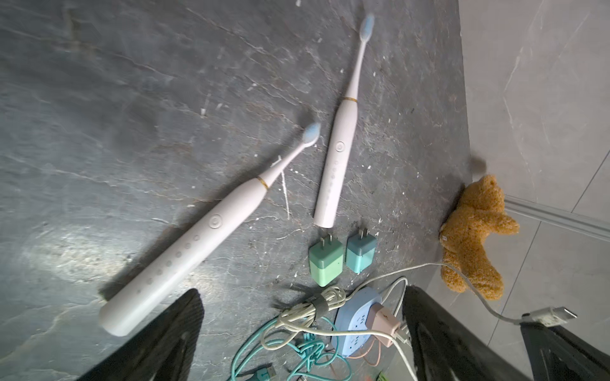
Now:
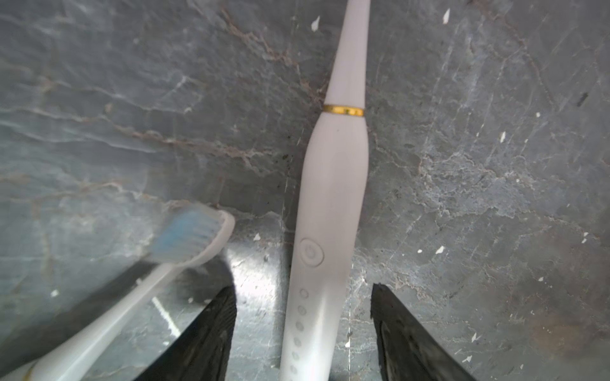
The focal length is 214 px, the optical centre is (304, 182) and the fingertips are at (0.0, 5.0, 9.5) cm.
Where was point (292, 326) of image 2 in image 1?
[329, 176]
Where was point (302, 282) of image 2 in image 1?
[335, 158]
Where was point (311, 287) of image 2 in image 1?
[339, 160]
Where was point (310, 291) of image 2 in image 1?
[338, 162]
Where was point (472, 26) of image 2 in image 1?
[381, 78]
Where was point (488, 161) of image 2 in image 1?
[384, 130]
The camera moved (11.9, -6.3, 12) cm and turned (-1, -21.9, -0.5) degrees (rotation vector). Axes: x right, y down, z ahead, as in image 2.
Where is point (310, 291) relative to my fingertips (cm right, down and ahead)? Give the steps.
In image 1: (338, 162)
Lens distortion: small
Without the rotation = (338, 162) rotated by (1, 21.9, 0.5) degrees = (433, 156)
Parallax in y = 156 - 291 = -135 px
Pixels from centre = 156 - 182 = -26 px
Depth = (focal length * move down - pixels from centre * move ahead) / parallax = (214 * (-6.3) - (-26) * 12) / (-135) = (-1348.2 - (-312)) / (-135) = -1036.2 / (-135) = 7.7 cm
Right of the camera ≈ 0.2 cm
Down from the camera ≈ 3.7 cm
From the fingertips = (right, down, depth) - fingertips = (0.2, 3.7, 7.7) - (0.0, 5.0, 9.5) = (0.2, -1.3, -1.8) cm
Between the fingers? no
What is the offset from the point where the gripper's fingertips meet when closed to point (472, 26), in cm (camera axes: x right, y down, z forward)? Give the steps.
In image 1: (381, 78)
Lens distortion: small, but non-square pixels can throw off triangulation
Depth ≈ 9.3 cm
Right of the camera ≈ 7.4 cm
Down from the camera ≈ -6.4 cm
From the fingertips = (right, down, depth) - fingertips = (7.4, -6.4, 9.3) - (0.0, 5.0, 9.5) = (7.4, -11.4, -0.2) cm
Between the fingers? no
